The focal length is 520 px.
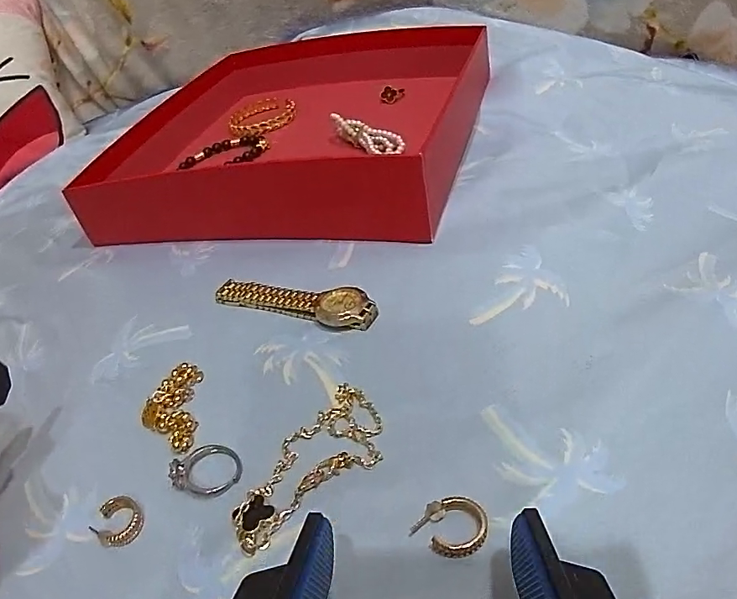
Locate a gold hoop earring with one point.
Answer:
[458, 526]

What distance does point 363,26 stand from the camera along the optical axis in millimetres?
485

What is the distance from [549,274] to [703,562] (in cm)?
14.0

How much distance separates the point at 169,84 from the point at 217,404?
56.1 centimetres

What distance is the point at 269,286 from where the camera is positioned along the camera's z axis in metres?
0.238

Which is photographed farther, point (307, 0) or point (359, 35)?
point (307, 0)

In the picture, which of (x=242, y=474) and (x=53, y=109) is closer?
(x=242, y=474)

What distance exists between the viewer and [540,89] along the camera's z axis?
1.220 feet

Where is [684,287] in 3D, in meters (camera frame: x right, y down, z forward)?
(0.138, -0.011, 0.200)

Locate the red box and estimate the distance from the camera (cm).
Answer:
(268,201), 26.1 cm

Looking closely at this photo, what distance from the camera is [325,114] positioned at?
400 mm

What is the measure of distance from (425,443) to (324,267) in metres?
0.116

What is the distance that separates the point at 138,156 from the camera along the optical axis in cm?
36.3

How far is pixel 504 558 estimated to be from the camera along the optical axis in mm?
122

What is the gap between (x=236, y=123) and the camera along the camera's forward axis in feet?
1.401

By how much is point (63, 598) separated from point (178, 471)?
61 mm

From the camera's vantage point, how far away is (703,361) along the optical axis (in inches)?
6.53

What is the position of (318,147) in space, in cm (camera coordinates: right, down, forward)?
(-3.6, -10.8, 35.7)

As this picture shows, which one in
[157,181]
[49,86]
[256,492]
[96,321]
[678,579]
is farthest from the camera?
[49,86]
